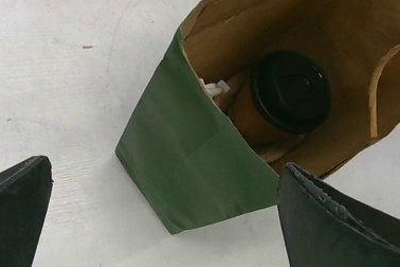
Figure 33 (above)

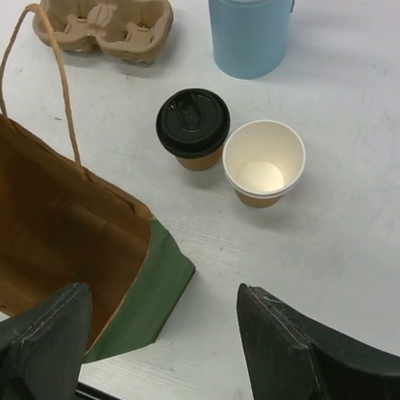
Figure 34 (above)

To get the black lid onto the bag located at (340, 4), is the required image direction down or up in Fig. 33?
Up

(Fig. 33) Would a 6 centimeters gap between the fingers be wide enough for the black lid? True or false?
False

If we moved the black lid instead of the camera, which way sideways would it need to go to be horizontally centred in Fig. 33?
Left

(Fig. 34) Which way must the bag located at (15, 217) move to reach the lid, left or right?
Right

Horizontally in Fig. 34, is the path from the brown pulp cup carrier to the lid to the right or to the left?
Right

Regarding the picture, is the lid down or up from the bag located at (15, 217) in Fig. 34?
Up

